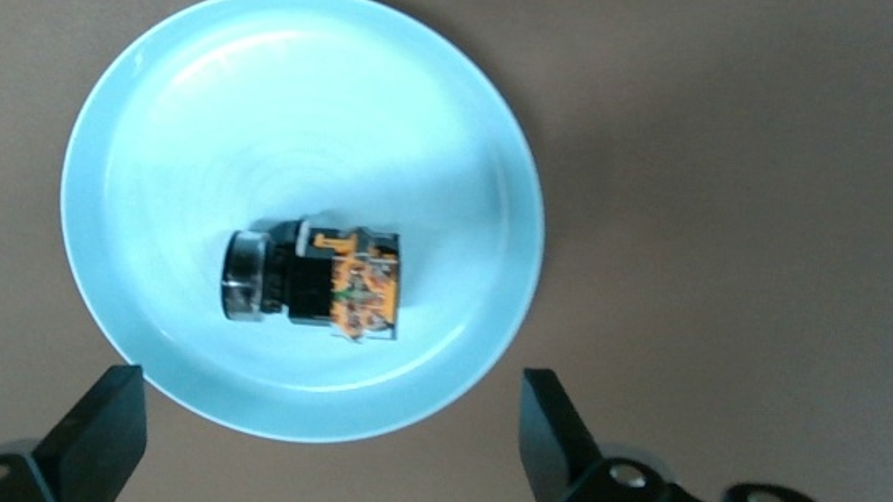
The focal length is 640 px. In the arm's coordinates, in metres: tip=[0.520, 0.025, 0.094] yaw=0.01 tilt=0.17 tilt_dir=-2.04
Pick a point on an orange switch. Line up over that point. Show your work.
Orange switch: pixel (319, 279)
Where the gripper would land: (359, 285)
Offset right in the image ≈ -0.015 m
Offset up in the image ≈ 0.003 m
Image right, in the arm's axes = (cos(yaw), sin(yaw)) = (cos(0.01), sin(0.01)) = (1.000, 0.010)
Image up, in the arm's axes = (-sin(yaw), cos(yaw)) = (-0.010, 1.000)
Move = offset right × image right + offset up × image up = -0.015 × (1.000, 0.010) + 0.003 × (-0.010, 1.000) = (-0.015, 0.003) m
Target = tip + move = (0.520, 0.025) + (-0.015, 0.003) = (0.505, 0.028) m
Distance to move = √((-0.015)² + 0.003²) = 0.015 m
Lined up to begin with (within 0.02 m)? 0.015 < 0.02, so yes
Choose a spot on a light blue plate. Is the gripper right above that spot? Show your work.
Light blue plate: pixel (301, 89)
Where the gripper would land: (359, 285)
Offset right in the image ≈ -0.023 m
Offset up in the image ≈ 0.069 m
Image right, in the arm's axes = (cos(yaw), sin(yaw)) = (cos(0.01), sin(0.01)) = (1.000, 0.010)
Image up, in the arm's axes = (-sin(yaw), cos(yaw)) = (-0.010, 1.000)
Move = offset right × image right + offset up × image up = -0.023 × (1.000, 0.010) + 0.069 × (-0.010, 1.000) = (-0.024, 0.069) m
Target = tip + move = (0.520, 0.025) + (-0.024, 0.069) = (0.496, 0.094) m
Distance to move = √((-0.024)² + 0.069²) = 0.073 m
Lined up (within 0.02 m)? 0.073 ≥ 0.02, so no
